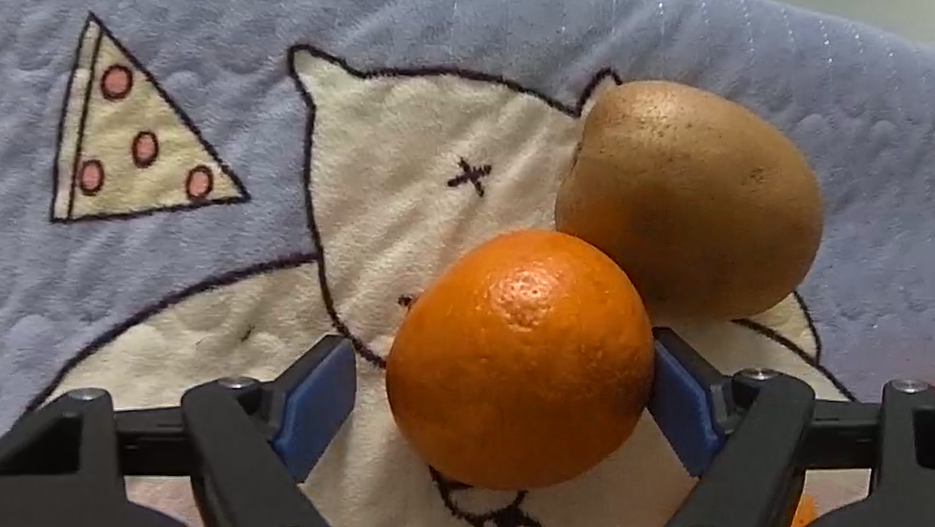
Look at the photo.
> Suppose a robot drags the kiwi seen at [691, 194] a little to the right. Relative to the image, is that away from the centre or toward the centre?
away from the centre
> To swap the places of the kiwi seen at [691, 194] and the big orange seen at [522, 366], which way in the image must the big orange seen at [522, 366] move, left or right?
right
